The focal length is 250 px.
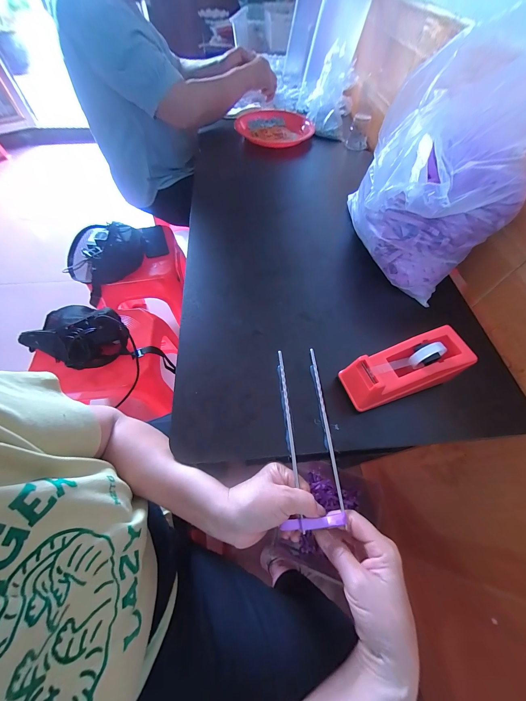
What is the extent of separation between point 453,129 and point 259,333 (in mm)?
356

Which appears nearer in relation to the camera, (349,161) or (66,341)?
(66,341)

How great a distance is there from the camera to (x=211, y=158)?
92.2 cm

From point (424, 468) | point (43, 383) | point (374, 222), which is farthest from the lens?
point (424, 468)

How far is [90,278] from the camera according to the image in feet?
2.672

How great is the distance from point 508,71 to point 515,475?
558mm

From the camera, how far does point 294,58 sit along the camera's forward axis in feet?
3.431

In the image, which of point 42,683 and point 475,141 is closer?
point 42,683

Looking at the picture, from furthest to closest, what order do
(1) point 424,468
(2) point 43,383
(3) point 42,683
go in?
(1) point 424,468, (2) point 43,383, (3) point 42,683

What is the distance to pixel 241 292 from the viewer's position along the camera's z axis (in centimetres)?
45.3

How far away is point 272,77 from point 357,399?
1.096 metres

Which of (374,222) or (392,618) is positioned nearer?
(392,618)

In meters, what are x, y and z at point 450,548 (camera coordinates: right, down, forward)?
(0.415, 0.438, 0.561)

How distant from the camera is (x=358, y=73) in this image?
0.824 m

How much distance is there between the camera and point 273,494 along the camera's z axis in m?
0.265

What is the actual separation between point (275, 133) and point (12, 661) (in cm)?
114.2

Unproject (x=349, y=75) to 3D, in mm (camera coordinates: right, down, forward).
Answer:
(277, -879, 810)

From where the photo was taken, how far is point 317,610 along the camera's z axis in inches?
17.95

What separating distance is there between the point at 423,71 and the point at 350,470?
94.6 centimetres

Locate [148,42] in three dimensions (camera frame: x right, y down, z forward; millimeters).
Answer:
(-301, -809, 666)

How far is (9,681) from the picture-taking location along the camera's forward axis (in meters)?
0.145

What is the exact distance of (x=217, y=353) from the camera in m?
0.384

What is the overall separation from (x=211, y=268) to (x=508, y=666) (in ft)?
2.992
